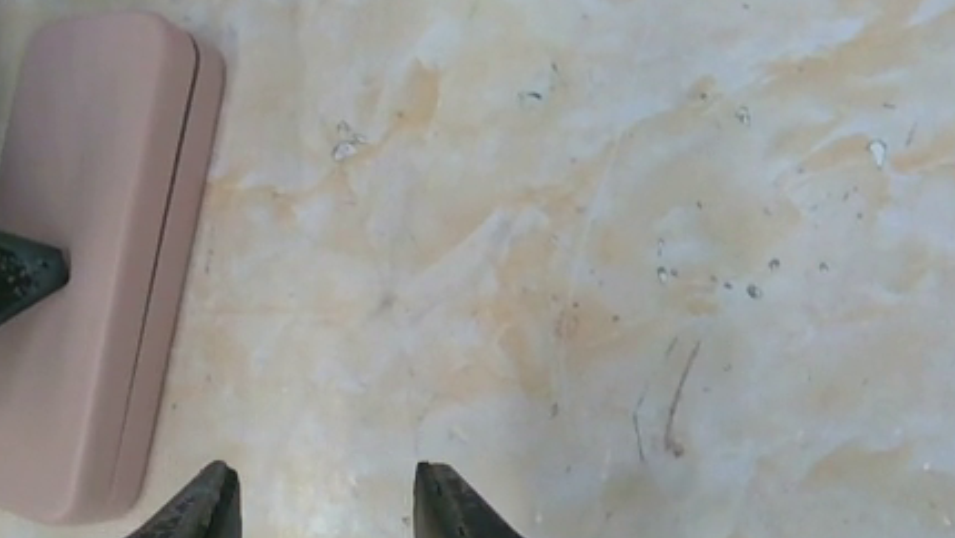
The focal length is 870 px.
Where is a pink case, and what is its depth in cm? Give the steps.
Position in the image: (109, 143)
Opposite edges: (31, 519), (135, 14)
Span in pixels = √((135 − 31)² + (519 − 14)²) = 516 px
True span ≈ 15.9 cm
Depth = focal length × true span / span in pixels = 870 × 15.9 / 516 = 26.8 cm
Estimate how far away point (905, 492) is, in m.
0.182
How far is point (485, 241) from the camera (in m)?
0.236
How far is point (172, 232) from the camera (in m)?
0.276
